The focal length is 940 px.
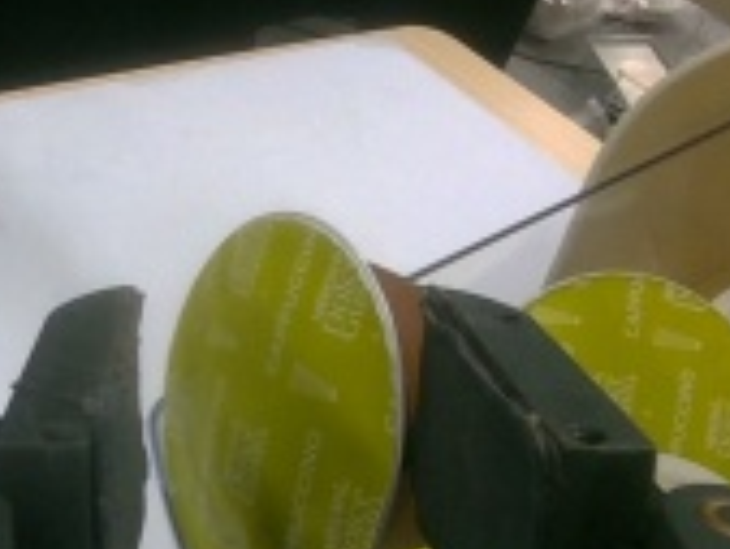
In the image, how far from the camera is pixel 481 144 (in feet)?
1.718

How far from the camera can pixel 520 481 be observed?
0.080 m

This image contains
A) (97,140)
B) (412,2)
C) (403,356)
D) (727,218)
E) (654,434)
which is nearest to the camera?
(403,356)

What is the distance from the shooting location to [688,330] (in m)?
0.184

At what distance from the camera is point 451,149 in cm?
51.3

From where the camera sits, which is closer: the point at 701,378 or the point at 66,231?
the point at 701,378

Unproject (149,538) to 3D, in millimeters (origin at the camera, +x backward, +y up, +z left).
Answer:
(-284, -82, 67)

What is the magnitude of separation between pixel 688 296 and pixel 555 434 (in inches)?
4.63

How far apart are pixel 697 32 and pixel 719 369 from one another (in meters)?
1.842

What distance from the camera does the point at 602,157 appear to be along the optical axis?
0.183 m

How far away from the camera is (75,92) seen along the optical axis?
1.526 ft

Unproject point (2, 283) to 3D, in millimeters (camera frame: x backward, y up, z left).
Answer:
(-351, -3, 142)

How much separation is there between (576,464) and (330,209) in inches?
14.60

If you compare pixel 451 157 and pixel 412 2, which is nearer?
pixel 451 157

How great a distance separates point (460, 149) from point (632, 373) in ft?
1.129

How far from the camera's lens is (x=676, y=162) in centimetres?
19.6

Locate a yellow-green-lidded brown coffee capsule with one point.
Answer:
(287, 412)

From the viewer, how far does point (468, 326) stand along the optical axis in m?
0.096
